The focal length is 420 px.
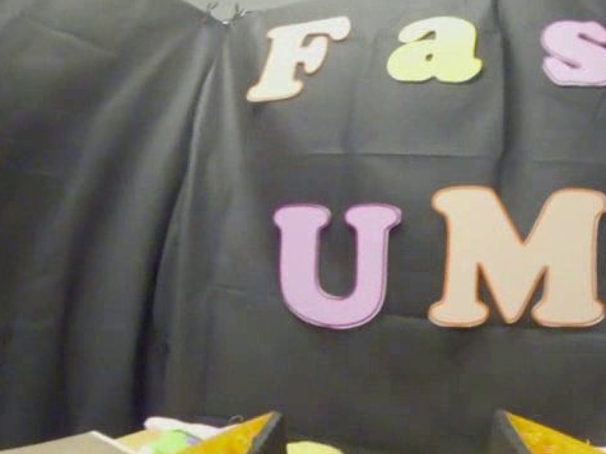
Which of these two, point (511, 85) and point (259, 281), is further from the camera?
point (259, 281)

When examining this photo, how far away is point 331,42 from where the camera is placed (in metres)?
1.113

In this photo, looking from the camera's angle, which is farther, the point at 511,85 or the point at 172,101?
the point at 172,101

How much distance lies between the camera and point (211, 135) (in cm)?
117.4

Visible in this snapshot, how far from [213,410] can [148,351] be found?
0.782 feet

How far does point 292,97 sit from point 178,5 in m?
0.663

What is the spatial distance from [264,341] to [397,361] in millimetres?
329

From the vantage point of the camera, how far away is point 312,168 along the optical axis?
3.333 feet

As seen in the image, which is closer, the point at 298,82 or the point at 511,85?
the point at 511,85

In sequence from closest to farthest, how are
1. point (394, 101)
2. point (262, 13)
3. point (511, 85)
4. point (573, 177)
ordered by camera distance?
point (573, 177) < point (511, 85) < point (394, 101) < point (262, 13)

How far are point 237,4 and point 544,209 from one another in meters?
1.518

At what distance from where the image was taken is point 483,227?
767mm

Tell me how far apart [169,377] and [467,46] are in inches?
47.49

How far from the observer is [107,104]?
1.026m

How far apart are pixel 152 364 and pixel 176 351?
0.291 feet

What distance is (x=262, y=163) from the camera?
1.124 m

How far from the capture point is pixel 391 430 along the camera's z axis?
0.777 m

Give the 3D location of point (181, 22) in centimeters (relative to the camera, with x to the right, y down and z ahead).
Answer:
(-46.3, -80.4, 124.7)

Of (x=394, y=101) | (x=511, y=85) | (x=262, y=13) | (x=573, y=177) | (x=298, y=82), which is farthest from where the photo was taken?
(x=262, y=13)

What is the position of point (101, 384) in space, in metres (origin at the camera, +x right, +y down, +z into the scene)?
(-0.525, 0.420, 0.883)

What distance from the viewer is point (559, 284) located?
2.163 ft

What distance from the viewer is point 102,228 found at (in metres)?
0.988

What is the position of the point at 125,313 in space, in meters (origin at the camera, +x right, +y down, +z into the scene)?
(-0.456, 0.232, 0.965)
